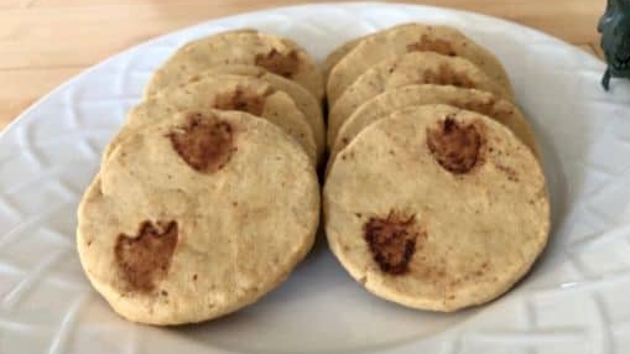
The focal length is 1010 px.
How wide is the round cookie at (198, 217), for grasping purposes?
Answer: ~7.7 cm
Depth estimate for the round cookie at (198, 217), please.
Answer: ~31.3 cm
